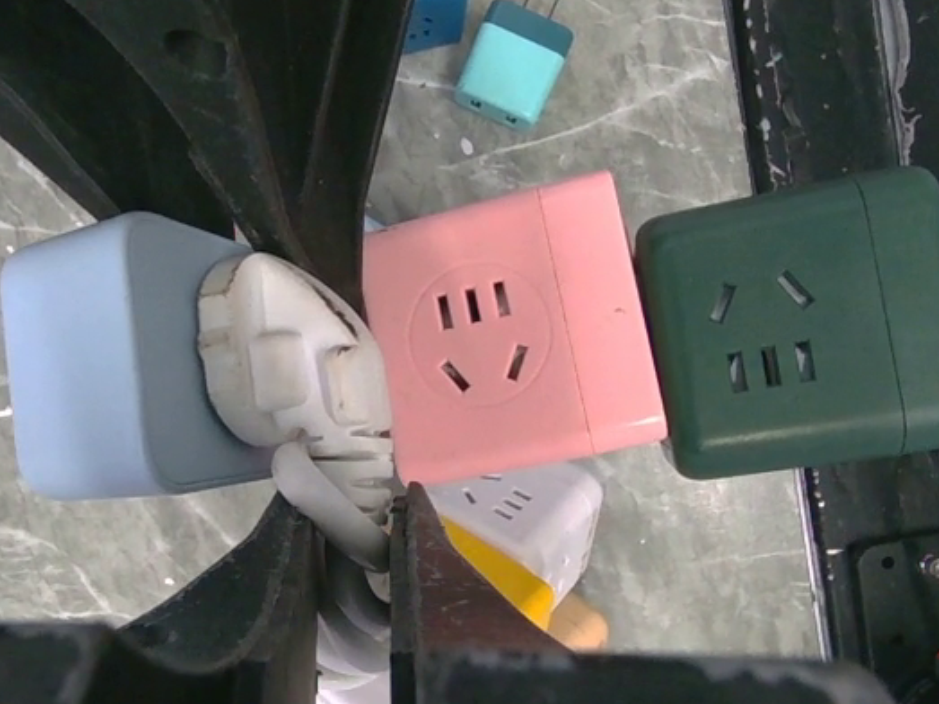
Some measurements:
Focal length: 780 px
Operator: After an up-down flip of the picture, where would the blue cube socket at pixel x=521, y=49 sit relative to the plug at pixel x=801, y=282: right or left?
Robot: left
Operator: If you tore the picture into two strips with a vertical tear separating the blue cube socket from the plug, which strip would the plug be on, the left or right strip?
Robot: right
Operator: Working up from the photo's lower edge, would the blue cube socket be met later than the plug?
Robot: yes
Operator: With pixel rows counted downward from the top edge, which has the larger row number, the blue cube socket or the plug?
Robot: the plug
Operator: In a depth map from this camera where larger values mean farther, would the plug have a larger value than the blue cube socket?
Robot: no
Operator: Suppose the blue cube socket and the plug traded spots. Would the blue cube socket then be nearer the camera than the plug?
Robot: yes
